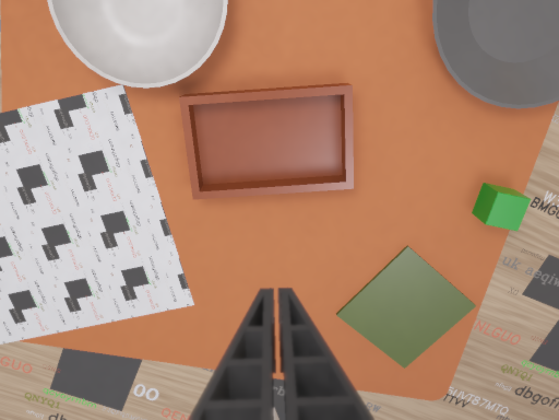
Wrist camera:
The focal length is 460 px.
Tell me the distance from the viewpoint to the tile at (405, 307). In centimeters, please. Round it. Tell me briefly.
Depth: 44 centimetres.
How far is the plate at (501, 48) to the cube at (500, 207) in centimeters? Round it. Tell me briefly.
approx 13 centimetres
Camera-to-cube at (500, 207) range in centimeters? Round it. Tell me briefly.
Close to 38 centimetres.
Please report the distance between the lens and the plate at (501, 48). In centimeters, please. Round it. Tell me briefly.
Close to 37 centimetres.
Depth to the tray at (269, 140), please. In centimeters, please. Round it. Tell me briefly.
39 centimetres.
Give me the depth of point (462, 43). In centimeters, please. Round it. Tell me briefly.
Looks like 36 centimetres.
